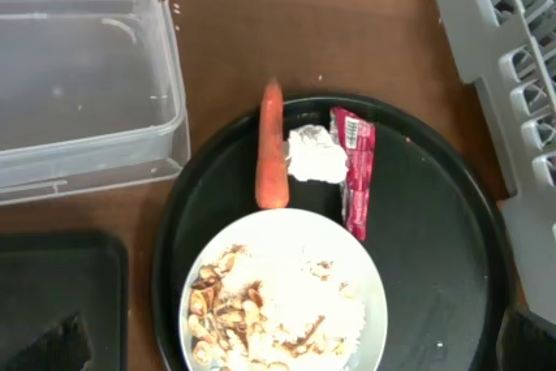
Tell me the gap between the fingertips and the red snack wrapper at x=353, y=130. 36.6 cm
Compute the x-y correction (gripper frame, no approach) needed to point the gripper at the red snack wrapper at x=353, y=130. 5.8 cm to the right, 7.4 cm down
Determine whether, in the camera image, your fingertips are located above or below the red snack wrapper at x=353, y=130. below
